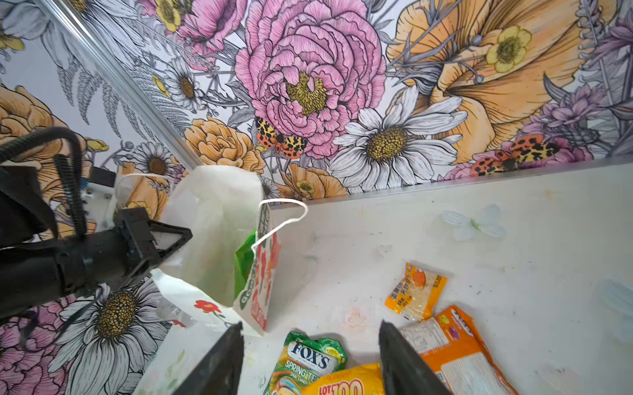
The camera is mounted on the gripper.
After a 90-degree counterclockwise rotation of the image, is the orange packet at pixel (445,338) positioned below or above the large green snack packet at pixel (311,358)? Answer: above
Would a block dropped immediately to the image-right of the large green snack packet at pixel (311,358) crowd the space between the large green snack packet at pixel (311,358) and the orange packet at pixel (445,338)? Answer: yes
